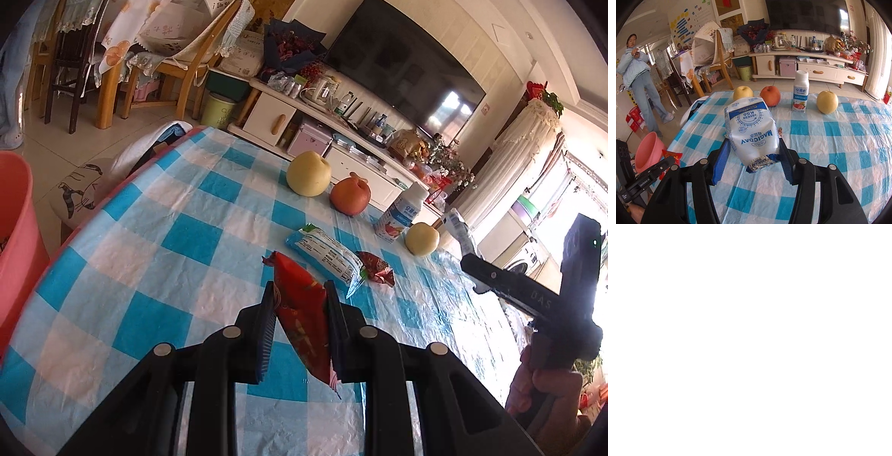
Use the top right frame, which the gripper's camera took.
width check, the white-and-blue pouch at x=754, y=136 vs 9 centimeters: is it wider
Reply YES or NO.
NO.

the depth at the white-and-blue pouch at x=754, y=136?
Looks like 10.8 centimeters.

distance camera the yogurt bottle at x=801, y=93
Maybe 29.2 centimeters.

